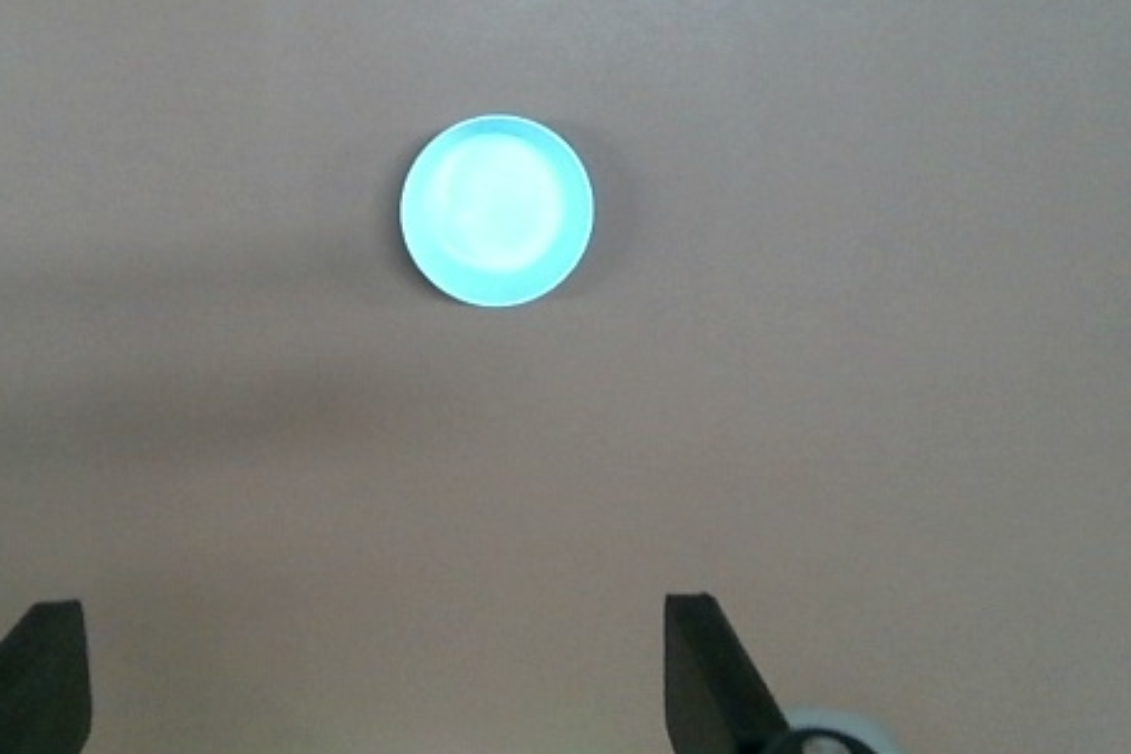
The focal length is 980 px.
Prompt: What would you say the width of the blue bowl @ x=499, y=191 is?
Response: The true width of the blue bowl @ x=499, y=191 is 12.2cm.

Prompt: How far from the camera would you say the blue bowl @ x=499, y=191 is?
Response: The camera sees the blue bowl @ x=499, y=191 at a depth of 63.3cm.

